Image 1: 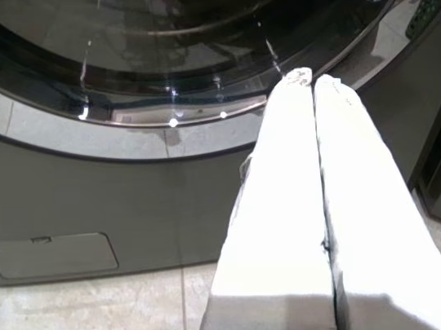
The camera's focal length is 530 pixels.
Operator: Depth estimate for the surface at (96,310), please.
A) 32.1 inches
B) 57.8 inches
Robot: A
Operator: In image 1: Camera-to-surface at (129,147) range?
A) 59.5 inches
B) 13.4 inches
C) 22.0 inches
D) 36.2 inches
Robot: C
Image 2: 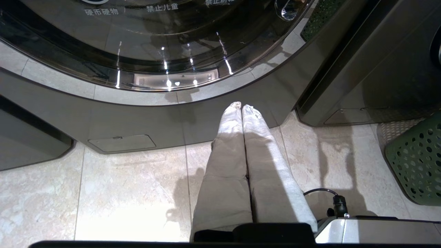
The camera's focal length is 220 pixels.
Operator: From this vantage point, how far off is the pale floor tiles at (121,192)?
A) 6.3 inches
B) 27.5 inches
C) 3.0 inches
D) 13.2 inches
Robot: B
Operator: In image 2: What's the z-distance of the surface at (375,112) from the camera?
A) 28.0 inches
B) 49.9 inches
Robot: A
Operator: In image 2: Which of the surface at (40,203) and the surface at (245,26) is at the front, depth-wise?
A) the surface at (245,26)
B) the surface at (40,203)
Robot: A
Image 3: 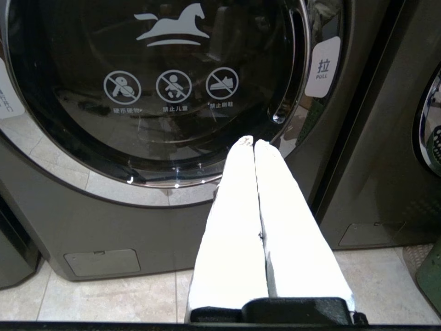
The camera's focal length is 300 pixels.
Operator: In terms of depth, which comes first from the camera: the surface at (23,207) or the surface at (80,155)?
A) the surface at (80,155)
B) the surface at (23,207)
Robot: A
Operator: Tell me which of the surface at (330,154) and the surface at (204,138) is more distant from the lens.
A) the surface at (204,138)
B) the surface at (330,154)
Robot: B
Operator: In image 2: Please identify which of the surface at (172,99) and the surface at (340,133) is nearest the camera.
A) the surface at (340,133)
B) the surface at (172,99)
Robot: B
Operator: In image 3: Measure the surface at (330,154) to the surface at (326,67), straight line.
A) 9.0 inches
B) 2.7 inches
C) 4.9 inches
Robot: A
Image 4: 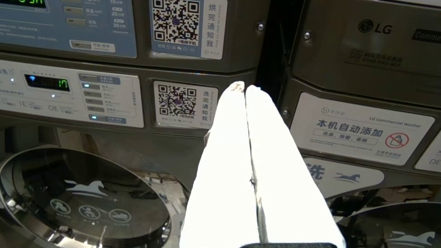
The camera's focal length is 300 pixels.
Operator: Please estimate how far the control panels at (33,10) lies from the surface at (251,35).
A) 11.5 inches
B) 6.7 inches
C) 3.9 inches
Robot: A
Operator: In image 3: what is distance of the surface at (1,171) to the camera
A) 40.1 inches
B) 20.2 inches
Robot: B
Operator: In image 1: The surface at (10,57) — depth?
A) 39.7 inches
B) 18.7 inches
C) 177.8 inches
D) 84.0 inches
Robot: B
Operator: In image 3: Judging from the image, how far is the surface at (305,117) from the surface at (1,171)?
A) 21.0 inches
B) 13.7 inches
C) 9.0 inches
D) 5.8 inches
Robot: A
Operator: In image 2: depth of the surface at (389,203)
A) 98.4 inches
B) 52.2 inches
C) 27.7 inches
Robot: C
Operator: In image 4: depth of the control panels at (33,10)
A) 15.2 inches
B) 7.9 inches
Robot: A
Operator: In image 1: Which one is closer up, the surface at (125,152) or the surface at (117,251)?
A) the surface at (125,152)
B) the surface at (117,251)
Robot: A
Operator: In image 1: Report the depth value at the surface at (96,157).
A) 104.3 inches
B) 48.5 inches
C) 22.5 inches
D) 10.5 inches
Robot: C
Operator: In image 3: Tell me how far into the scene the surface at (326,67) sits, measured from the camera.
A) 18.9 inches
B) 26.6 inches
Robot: A
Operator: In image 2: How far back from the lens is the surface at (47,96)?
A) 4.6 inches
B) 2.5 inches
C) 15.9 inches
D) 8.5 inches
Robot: C
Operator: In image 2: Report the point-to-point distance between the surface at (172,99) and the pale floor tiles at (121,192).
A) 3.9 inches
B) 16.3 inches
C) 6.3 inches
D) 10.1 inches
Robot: B
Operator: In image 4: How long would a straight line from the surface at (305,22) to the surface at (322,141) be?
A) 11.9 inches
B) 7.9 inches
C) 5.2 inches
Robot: B
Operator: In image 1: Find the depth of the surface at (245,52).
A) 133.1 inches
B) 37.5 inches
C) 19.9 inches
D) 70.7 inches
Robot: C
